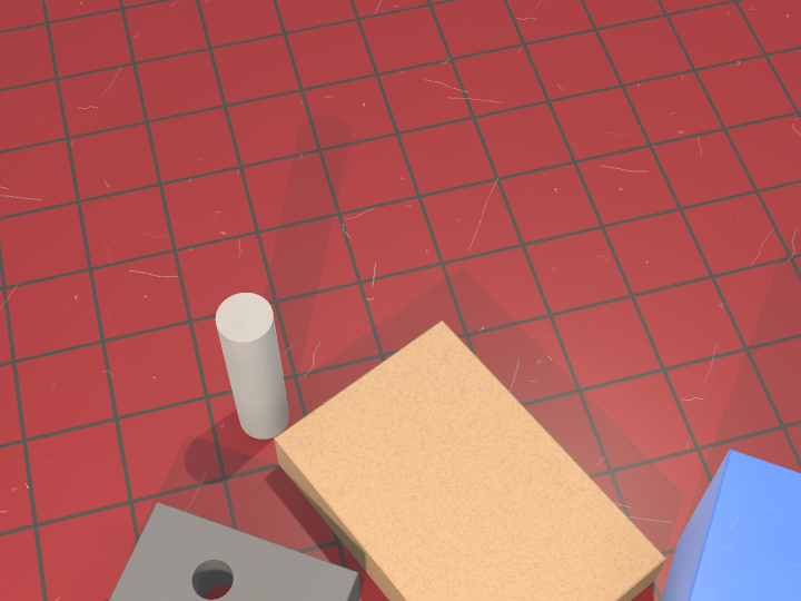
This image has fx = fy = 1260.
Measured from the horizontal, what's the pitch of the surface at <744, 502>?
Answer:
Around 0 degrees
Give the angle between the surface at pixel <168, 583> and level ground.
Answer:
Around 0 degrees
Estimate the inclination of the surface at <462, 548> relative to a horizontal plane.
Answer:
Around 0 degrees
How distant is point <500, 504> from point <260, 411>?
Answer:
Around 11 centimeters
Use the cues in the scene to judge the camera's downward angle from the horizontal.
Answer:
Around 59 degrees
